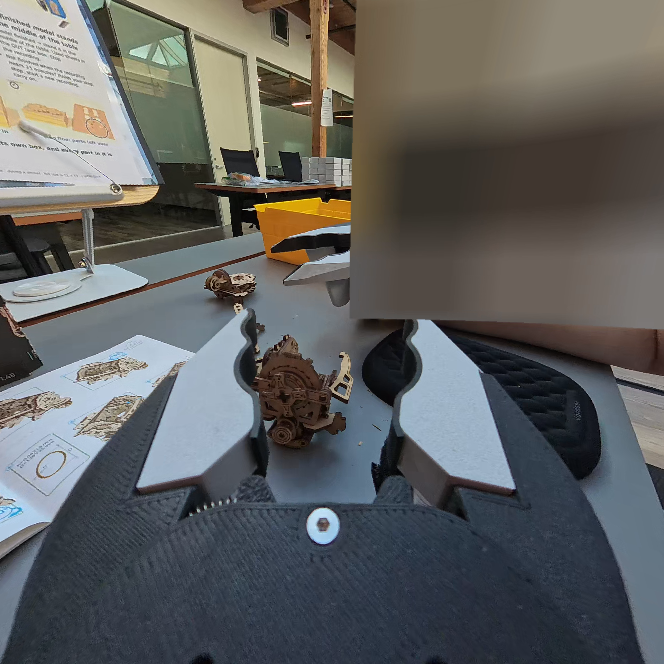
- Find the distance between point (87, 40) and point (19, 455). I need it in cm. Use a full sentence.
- Measured point to point, point (87, 40) and point (19, 455) are 48.8 cm apart.
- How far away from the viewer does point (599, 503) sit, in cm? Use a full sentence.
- The distance from the camera to point (599, 503) is 17.2 cm.
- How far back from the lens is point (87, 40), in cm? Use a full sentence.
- The distance between the lens and point (87, 40) is 35.0 cm.
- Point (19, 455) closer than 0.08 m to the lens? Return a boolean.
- false
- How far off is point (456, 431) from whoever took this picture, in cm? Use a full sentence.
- The distance from the camera to point (456, 431) is 7.1 cm.
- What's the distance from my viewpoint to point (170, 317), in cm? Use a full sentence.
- The distance from the camera to point (170, 317) is 35.9 cm.
